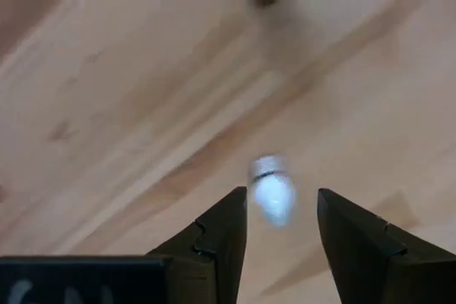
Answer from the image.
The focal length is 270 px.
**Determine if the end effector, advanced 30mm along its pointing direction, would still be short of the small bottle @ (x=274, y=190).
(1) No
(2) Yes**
1

